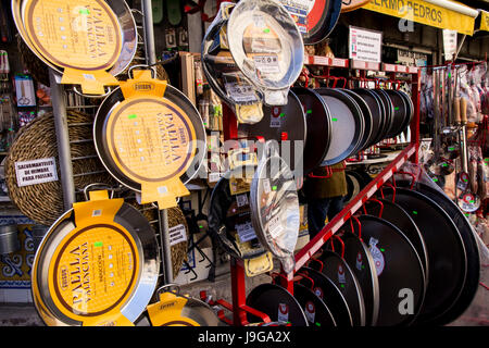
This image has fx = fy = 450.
Edge to edge, how wide is the wicker basket at pixel (45, 148) (meters)? Reply in plain English.
The width of the wicker basket at pixel (45, 148) is 0.41 meters.
At what distance from the camera does the wicker basket at pixel (45, 148) appear (meters)? Reply in plain English.
The depth at the wicker basket at pixel (45, 148) is 1.57 meters.
From where the camera stands, is the vertical rack pole at pixel (62, 140) or the red metal rack at pixel (348, 210) closer? Reply in plain English.
In the depth comparison of the vertical rack pole at pixel (62, 140) and the red metal rack at pixel (348, 210), the closer one is the vertical rack pole.
